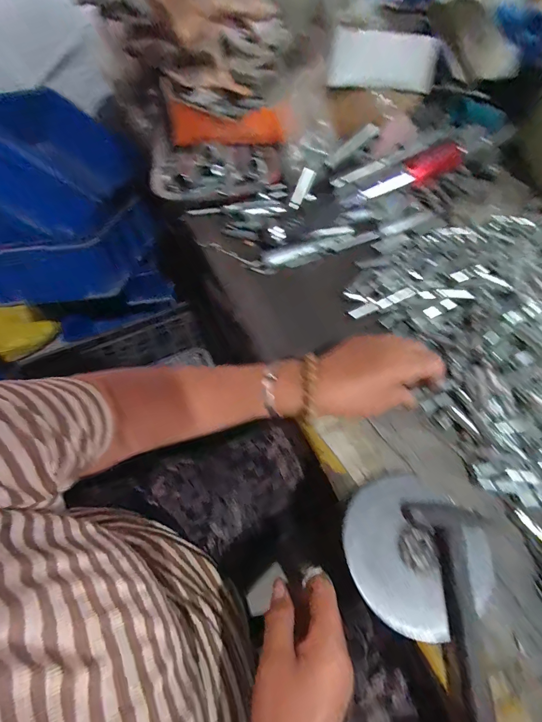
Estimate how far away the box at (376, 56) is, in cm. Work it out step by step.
Opposite edges: (331, 56), (435, 67)
Physical size across the line of sight ≈ 15.3 cm
Apparent size = √((435 - 331)² + (67 - 56)²) = 105 px
Focal length ≈ 350 px
Distance = focal length × physical size / apparent size = 350 × 15.3 / 105 = 51.0 cm
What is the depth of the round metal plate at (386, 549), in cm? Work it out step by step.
Opposite edges: (417, 479), (417, 642)
Physical size across the line of sight ≈ 14.6 cm
Apparent size = 642 - 479 = 163 px
Distance = focal length × physical size / apparent size = 350 × 14.6 / 163 = 31.3 cm
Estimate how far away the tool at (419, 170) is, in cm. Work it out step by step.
Opposite edges: (360, 196), (463, 148)
Physical size across the line of sight ≈ 16.1 cm
Apparent size = √((463 - 360)² + (196 - 148)²) = 114 px
Distance = focal length × physical size / apparent size = 350 × 16.1 / 114 = 49.4 cm
